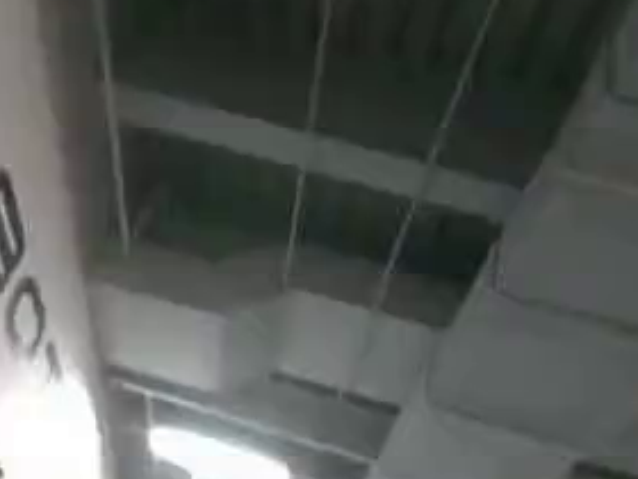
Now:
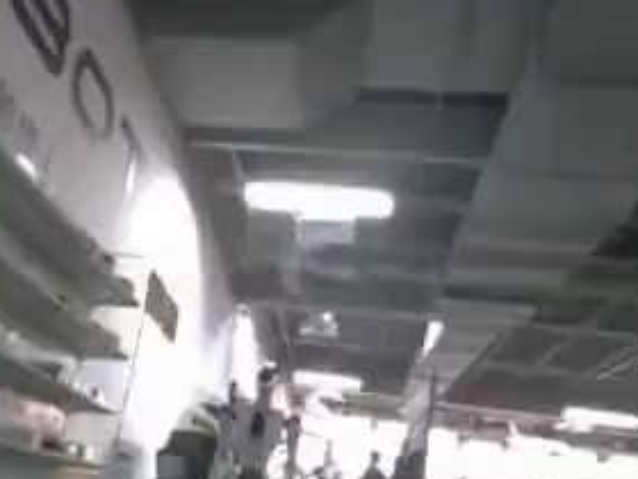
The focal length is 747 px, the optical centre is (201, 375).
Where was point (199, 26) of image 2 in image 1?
[140, 283]
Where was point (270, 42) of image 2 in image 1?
[199, 312]
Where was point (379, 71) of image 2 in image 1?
[291, 360]
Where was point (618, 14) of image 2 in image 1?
[493, 366]
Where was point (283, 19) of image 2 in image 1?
[215, 297]
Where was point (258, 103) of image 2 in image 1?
[179, 361]
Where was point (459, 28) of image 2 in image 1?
[364, 342]
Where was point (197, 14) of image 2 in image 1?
[140, 273]
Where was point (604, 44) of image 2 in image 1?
[480, 386]
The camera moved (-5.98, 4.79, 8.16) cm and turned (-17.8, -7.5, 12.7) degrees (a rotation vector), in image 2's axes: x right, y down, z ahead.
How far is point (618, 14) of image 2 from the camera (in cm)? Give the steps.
In image 1: (493, 366)
Lens distortion: too large to triangulate
Depth by eye ≈ 322.3 cm
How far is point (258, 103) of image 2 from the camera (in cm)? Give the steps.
In image 1: (179, 361)
Lens distortion: small
With the camera's turn undone = (179, 361) rotated by (17.8, 7.5, -12.7) degrees = (249, 115)
Disparity in y = 115 - 103 = 12 px
Pixels from centre = 115 - 375 = -260 px
Depth = (focal length · move down - pixels from centre · move ahead) / disparity = (747 · 4.79 - (-260) · 8.16) / 12 = (3578.13 - (-2121.6)) / 12 = 5699.73 / 12 = 475.0 cm
